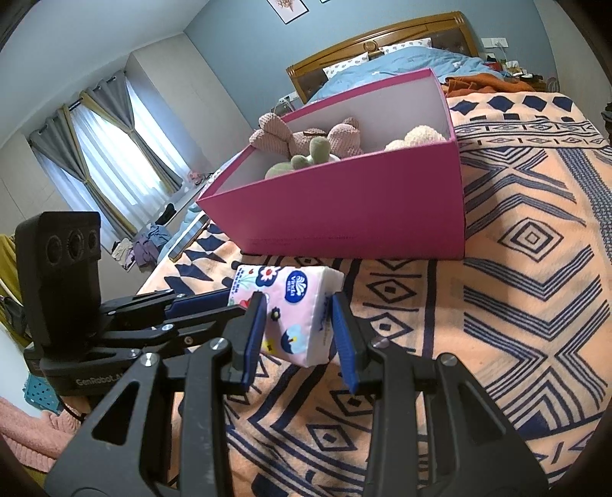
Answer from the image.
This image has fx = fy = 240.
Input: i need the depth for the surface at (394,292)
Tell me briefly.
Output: I'd estimate 0.18 m.
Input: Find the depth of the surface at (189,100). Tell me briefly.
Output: About 1.99 m.
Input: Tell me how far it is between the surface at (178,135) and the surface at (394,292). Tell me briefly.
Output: They're about 2.64 m apart.
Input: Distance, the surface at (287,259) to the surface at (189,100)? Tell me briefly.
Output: About 2.54 m, straight-line.
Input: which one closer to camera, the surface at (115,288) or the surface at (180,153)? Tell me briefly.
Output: The surface at (115,288) is closer.
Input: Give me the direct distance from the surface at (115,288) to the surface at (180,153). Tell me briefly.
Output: The distance is about 1.60 m.
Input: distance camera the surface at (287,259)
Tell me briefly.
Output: The surface at (287,259) sits about 0.28 m away.
